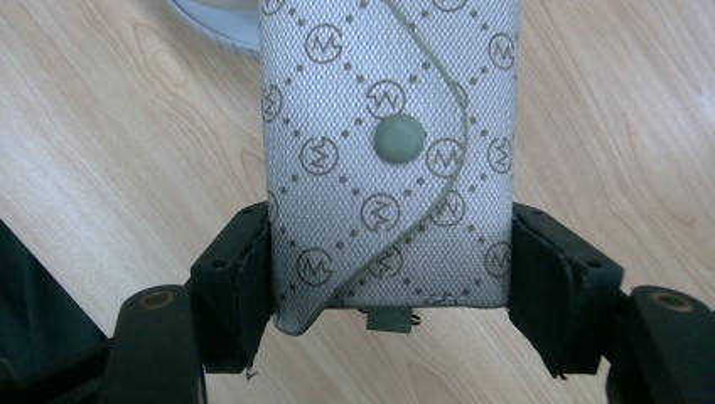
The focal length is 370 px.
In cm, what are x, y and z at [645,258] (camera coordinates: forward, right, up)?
(25.9, 20.5, -4.1)

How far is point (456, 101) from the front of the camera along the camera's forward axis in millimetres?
77

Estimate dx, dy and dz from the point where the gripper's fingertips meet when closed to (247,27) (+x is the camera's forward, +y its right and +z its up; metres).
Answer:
(0.100, -0.073, 0.108)

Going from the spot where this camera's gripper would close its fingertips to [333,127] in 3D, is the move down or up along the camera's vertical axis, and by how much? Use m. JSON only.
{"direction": "up", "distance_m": 0.022}

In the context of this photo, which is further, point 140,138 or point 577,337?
point 140,138

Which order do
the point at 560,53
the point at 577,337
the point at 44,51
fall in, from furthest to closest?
1. the point at 560,53
2. the point at 44,51
3. the point at 577,337

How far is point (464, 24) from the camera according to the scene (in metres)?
0.076

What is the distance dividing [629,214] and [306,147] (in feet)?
0.890

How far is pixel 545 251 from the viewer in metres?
0.075

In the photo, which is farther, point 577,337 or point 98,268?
point 98,268

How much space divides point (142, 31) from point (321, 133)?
0.672 feet

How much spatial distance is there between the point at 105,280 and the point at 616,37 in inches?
14.56

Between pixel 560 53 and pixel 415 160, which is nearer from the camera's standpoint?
pixel 415 160

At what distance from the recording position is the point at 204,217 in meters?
0.226

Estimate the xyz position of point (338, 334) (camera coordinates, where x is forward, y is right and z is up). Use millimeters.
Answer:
(237, -12, -86)

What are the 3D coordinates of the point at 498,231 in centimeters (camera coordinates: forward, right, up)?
(8.2, 3.2, -0.7)

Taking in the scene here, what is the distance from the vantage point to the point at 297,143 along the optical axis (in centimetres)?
7.8

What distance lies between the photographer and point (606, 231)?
0.255 m

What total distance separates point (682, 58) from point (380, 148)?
302mm

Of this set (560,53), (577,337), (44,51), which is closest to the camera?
(577,337)

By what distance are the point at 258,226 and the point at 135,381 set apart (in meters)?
0.040

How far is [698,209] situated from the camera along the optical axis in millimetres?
263

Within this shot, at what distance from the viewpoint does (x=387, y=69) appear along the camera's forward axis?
0.076 metres

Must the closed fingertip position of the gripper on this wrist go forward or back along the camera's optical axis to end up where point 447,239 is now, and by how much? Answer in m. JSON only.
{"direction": "back", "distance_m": 0.031}

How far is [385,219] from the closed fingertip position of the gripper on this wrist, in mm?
33

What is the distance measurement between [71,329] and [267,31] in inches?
11.41

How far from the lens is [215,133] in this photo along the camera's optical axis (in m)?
0.225
